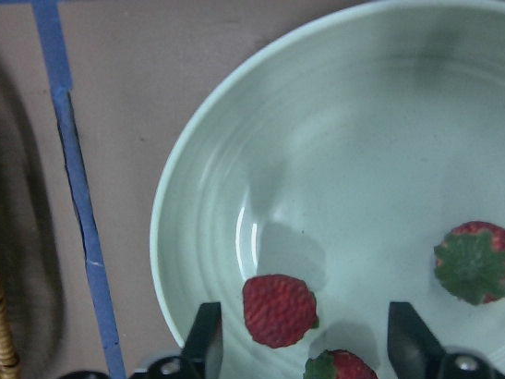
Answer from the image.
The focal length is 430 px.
### How far left or right of the fingertips is the small red strawberry at column 279, row 300?
10 millimeters to the left

### how far away is the small red strawberry at column 279, row 300 from the camera in this shot
1) 301 millimeters
2) 500 millimeters
3) 181 millimeters
3) 181 millimeters

